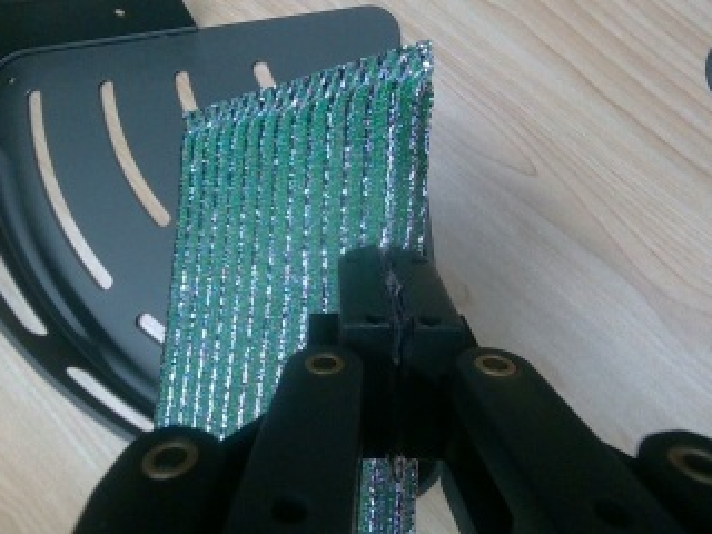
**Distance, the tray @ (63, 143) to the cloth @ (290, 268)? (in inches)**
7.0 in

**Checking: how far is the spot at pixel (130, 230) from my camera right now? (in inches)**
9.0 in

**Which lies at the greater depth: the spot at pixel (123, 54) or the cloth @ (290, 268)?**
the spot at pixel (123, 54)

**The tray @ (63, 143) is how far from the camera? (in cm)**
23.8 cm

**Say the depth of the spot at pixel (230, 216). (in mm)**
150 mm

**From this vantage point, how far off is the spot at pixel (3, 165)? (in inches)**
9.4 in

